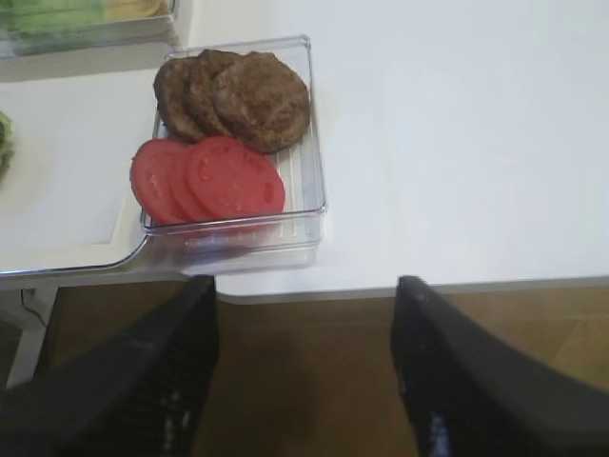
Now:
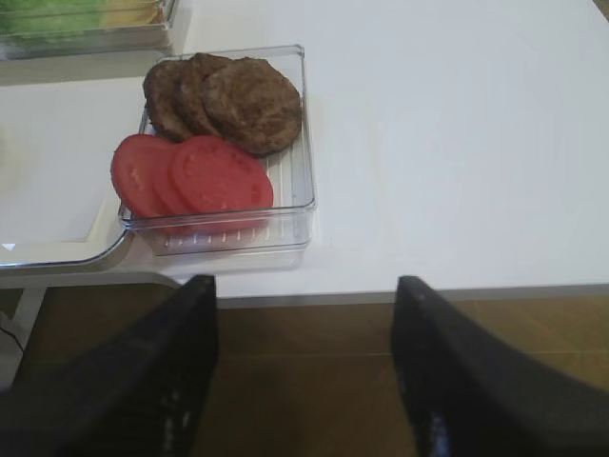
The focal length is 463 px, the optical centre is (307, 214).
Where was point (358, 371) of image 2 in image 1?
[367, 336]
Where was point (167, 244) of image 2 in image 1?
[187, 244]
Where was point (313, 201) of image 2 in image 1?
[324, 204]
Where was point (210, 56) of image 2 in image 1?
[218, 52]
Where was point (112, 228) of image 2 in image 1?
[134, 231]
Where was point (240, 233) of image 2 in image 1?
[255, 233]
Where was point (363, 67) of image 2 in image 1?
[370, 53]
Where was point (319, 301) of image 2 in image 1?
[332, 296]
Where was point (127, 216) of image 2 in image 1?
[148, 222]
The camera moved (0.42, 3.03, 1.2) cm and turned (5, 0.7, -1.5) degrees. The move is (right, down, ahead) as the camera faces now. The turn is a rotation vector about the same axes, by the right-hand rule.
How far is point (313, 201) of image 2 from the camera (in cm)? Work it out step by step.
Same point in image 1: (324, 204)
Lens distortion: small
Without the rotation = (324, 204) rotated by (-5, -0.7, 1.5) degrees = (318, 245)
Parallax in y = 245 - 201 = 44 px
Pixels from centre = 245 - 214 = 31 px
Depth = (focal length * move down - pixels from centre * move ahead) / parallax = (463 * 3.03 - 31 * 1.2) / 44 = (1402.89 - 37.2) / 44 = 1365.69 / 44 = 31.0 cm
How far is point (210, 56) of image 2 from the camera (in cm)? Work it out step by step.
Same point in image 1: (218, 52)
Lens distortion: small
Without the rotation = (218, 52) rotated by (-5, -0.7, 1.5) degrees = (218, 94)
Parallax in y = 94 - 56 = 38 px
Pixels from centre = 94 - 214 = -120 px
Depth = (focal length * move down - pixels from centre * move ahead) / parallax = (463 * 3.03 - (-120) * 1.2) / 38 = (1402.89 - (-144)) / 38 = 1546.89 / 38 = 40.7 cm
